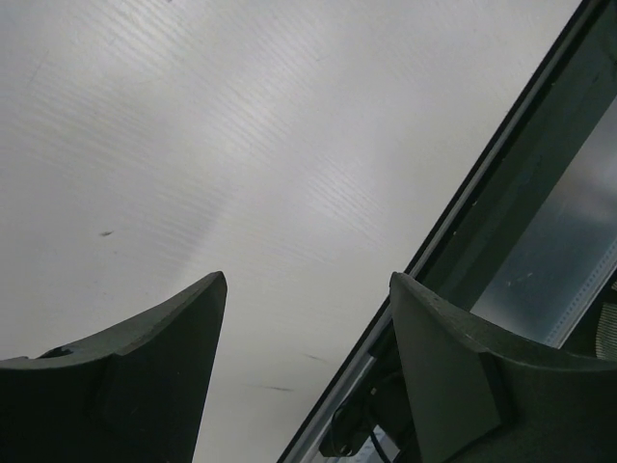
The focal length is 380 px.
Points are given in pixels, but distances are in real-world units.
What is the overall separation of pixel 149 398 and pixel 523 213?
0.505 m

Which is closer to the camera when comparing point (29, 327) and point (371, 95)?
point (29, 327)

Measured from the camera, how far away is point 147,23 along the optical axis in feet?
0.626

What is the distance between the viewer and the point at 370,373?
0.432 meters

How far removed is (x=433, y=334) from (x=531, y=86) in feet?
1.299

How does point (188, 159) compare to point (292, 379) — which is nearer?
point (188, 159)

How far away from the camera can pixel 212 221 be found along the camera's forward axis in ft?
0.832

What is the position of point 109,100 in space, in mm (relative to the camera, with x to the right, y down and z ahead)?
(-107, -75, 195)

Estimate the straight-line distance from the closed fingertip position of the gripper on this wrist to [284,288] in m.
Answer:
0.166

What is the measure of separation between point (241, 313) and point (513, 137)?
0.340m

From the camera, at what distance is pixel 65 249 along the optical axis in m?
0.211

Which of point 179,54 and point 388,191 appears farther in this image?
point 388,191

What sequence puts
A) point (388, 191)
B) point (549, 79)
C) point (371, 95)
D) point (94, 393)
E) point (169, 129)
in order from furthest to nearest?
point (549, 79), point (388, 191), point (371, 95), point (169, 129), point (94, 393)

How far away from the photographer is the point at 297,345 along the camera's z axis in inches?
13.72

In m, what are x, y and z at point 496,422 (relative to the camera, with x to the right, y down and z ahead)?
(0.032, 0.032, 0.065)

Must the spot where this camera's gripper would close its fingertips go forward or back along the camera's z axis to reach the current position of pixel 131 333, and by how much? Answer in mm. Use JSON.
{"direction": "back", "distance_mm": 64}

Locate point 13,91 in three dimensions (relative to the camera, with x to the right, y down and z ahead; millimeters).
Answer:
(-141, -71, 173)

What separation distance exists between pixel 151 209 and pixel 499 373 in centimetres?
21.5

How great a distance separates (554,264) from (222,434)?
54.8 centimetres

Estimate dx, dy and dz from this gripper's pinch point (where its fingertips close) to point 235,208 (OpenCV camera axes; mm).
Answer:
(-51, -40, 110)

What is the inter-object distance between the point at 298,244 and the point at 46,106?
184 mm

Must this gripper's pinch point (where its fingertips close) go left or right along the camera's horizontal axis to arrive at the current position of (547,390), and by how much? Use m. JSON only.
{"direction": "right", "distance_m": 0.034}

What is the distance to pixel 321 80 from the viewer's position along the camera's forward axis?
0.840ft

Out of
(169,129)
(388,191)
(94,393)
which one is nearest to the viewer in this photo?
(94,393)

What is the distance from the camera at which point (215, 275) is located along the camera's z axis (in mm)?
141

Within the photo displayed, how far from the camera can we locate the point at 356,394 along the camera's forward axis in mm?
424

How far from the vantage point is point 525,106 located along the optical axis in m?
0.394
